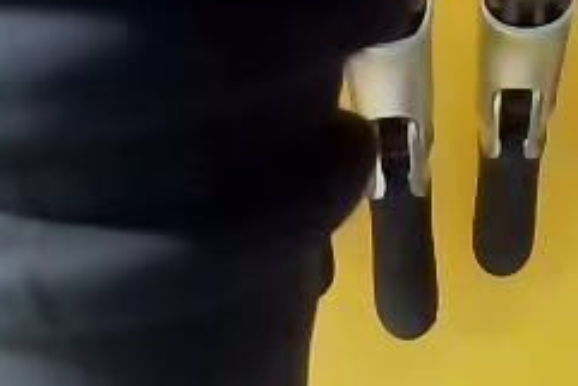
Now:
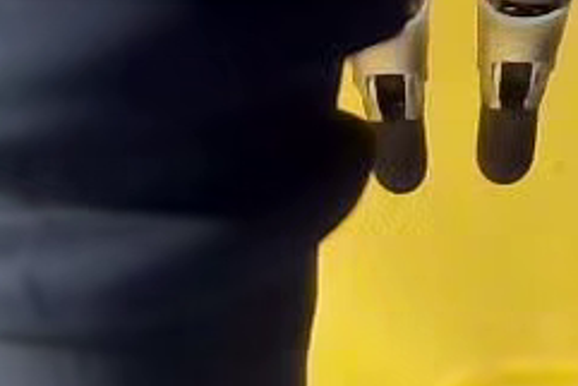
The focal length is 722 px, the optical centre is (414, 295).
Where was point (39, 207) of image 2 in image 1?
on the gripper
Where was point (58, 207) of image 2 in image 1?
on the gripper
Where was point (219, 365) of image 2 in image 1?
on the gripper
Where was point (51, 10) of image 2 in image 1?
on the gripper
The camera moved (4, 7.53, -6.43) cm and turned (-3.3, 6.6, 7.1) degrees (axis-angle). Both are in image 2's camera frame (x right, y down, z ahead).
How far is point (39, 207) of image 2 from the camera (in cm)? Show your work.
In image 1: it moves with the camera, so can't triangulate
Depth by eye ≈ 4.7 cm
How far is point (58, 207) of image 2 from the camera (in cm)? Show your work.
In image 1: it moves with the camera, so can't triangulate
Depth by eye ≈ 4.7 cm
